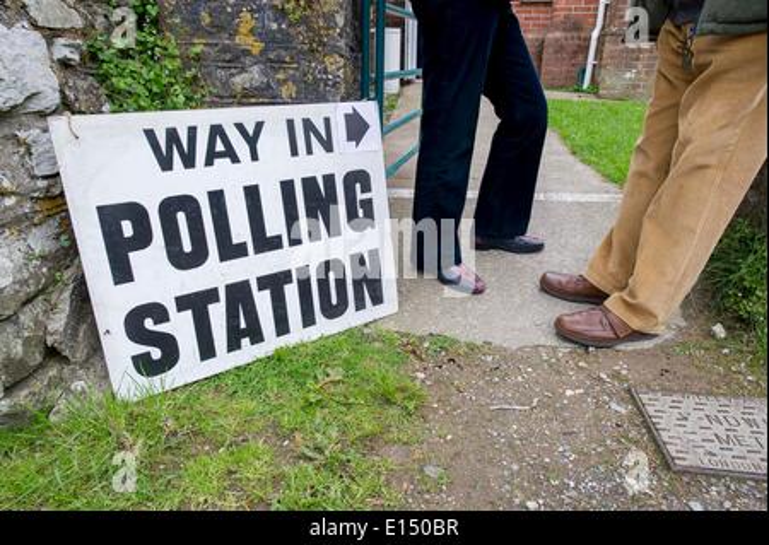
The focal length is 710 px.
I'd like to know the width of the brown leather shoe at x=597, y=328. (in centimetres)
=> I'd put it at 10.2 cm.
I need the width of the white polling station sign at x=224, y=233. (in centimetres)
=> roughly 75.0 cm
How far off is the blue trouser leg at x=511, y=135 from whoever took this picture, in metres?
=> That's 2.163 m.
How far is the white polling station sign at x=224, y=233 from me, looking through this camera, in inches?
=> Roughly 68.2 in from the viewpoint.
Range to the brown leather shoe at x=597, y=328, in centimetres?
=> The brown leather shoe at x=597, y=328 sits about 183.2 cm away.
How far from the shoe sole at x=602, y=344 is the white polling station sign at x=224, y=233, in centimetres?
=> Roughly 99.6 cm.
